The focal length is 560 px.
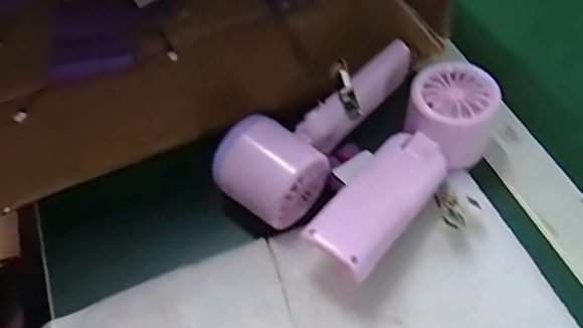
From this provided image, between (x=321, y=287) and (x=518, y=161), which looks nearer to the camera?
(x=321, y=287)

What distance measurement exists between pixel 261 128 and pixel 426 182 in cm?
10.6

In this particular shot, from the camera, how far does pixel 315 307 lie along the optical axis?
32.3 cm

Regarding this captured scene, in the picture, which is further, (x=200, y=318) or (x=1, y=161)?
(x=1, y=161)

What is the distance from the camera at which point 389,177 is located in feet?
1.131

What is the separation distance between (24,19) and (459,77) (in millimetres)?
381

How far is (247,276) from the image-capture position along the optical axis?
33.0 cm

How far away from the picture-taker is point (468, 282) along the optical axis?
0.329m

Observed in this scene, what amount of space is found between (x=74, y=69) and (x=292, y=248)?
0.768 ft

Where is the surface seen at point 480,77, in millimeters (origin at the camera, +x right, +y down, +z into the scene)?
(122, -56, 364)

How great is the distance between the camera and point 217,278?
0.332 meters

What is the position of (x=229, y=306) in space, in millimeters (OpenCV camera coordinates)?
(-36, 82, 323)

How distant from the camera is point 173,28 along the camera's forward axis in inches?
18.58

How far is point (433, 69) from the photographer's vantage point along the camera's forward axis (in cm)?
36.6

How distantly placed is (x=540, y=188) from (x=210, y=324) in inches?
9.04

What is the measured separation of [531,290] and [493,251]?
0.030 m

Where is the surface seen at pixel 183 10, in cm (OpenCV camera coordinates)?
(-9.2, -13.0, 47.9)

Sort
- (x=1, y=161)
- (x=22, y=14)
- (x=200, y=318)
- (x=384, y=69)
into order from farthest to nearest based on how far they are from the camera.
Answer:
(x=1, y=161) > (x=22, y=14) > (x=384, y=69) > (x=200, y=318)

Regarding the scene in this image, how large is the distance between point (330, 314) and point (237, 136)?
0.120 m

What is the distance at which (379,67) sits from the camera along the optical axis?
0.389m

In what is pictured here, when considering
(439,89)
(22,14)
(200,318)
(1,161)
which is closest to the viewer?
(200,318)

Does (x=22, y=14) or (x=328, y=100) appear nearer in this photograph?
(x=328, y=100)

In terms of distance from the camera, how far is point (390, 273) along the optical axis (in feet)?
1.085
